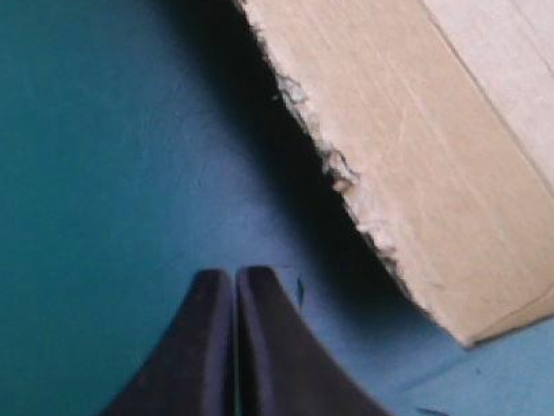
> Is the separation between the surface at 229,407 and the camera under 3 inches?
no
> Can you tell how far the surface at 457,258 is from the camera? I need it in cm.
about 16.4 centimeters
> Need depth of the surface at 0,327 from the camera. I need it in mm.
about 210 millimeters
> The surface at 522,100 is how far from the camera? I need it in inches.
about 9.1 inches
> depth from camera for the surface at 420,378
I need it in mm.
about 210 millimeters
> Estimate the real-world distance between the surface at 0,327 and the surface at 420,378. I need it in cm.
about 12.9 centimeters
